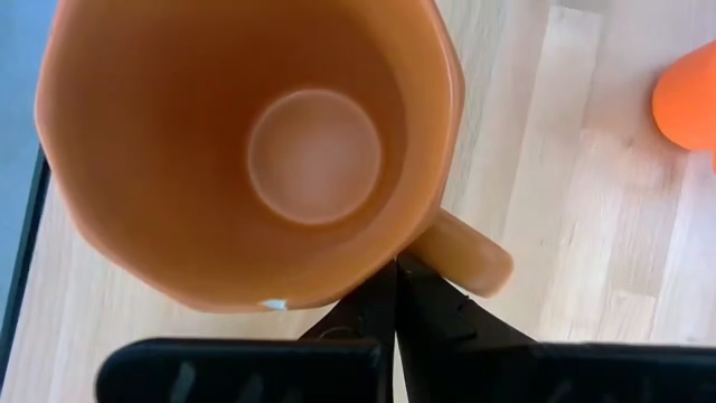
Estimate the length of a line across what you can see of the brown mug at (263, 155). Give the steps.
Actual span: about 9.1 cm
Endpoints: (47, 155), (452, 155)
Span in the image = 452 - 47 = 405 px
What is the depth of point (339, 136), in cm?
16.0
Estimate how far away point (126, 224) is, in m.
0.091
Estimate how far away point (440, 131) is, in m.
0.084
